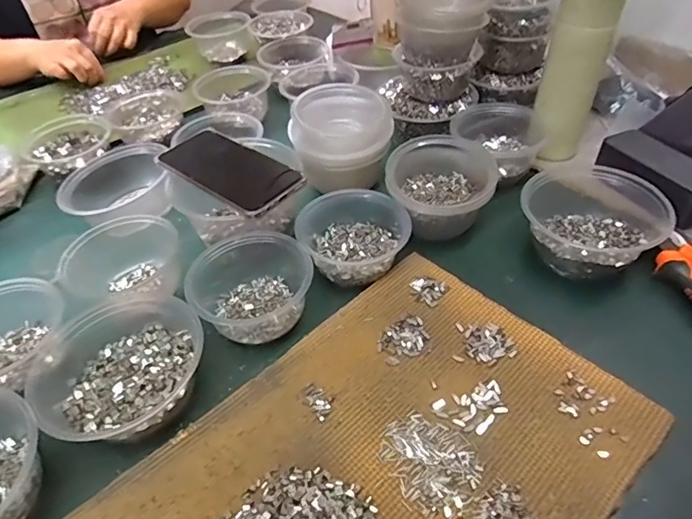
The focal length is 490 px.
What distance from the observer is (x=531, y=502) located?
1.108ft

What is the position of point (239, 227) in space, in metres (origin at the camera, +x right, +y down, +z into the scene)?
(-0.113, -0.034, 0.518)

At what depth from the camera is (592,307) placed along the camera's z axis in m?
0.526

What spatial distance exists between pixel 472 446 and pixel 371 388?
93mm

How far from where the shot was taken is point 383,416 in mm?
392

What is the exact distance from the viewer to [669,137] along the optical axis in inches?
22.94

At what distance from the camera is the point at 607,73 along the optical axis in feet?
2.187

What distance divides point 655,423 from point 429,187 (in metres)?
0.310

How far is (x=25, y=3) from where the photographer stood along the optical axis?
0.889 metres

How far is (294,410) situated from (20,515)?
0.204m

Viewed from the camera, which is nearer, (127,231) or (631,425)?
(631,425)

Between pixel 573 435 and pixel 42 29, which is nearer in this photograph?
pixel 573 435

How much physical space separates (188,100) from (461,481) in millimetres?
625

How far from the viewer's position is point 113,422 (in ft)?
1.239

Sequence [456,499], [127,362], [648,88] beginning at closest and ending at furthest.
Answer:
[456,499] → [127,362] → [648,88]

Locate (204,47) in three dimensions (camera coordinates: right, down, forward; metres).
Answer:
(-0.260, -0.388, 0.896)

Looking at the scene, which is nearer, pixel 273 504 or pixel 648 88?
pixel 273 504

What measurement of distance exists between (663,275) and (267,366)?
39.4 centimetres

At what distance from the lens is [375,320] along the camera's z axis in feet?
1.516

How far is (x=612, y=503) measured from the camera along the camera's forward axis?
334 mm

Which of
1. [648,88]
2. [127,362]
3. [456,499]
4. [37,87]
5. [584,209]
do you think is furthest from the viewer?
[37,87]

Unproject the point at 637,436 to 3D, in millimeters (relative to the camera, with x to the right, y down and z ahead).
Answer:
(218, 133, 362)

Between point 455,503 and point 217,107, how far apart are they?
63.1 centimetres
